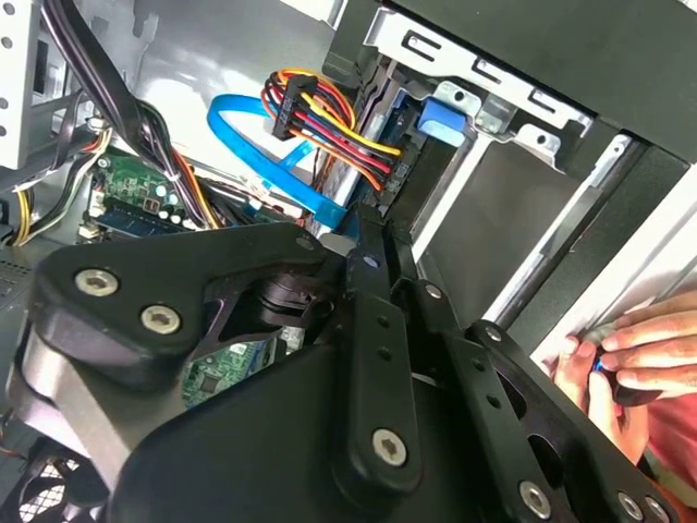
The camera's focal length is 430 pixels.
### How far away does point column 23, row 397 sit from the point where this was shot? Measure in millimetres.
73 millimetres

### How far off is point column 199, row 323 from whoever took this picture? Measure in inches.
2.9 inches

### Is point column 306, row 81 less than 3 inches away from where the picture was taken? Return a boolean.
false

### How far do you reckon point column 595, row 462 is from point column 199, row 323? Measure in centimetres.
8.0 centimetres

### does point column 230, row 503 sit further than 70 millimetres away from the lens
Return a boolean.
false

